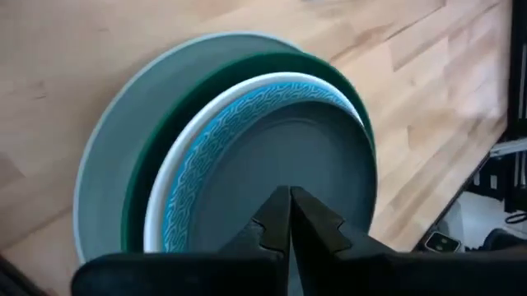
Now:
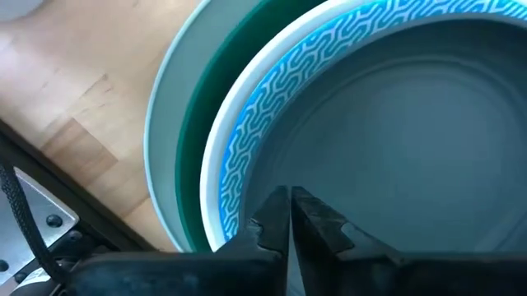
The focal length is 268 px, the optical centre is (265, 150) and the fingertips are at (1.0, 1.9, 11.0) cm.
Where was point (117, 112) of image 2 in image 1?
[43, 121]
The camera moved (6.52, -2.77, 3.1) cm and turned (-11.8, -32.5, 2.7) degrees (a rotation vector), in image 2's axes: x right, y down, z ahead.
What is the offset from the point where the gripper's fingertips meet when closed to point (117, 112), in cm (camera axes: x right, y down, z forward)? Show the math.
Match in image 1: (43, 121)
Lens distortion: small
Corrected for the turn = (43, 121) rotated by (11.8, 32.5, -2.7) degrees = (226, 81)
Shift in x = 226 − 117 = 109 px
Pixels from centre = 226 − 265 = -39 px
Depth = (focal length × move right − pixels from centre × move ahead) / shift = (268 × 6.52 − (-39) × 3.1) / 109 = (1747.36 − (-120.9)) / 109 = 1868.26 / 109 = 17.1 cm
Right of the camera = (x − centre x) × depth / focal length = (117 − 265) × 17.1 / 268 = -9.4 cm
Down from the camera = (y − centre y) × depth / focal length = (112 − 150) × 17.1 / 268 = -2.4 cm
Offset = (right, down, depth) − fingertips = (-9.4, -2.4, 17.1) − (1.0, 1.9, 11.0) = (-10.4, -4.3, 6.1) cm
Between the fingers? no
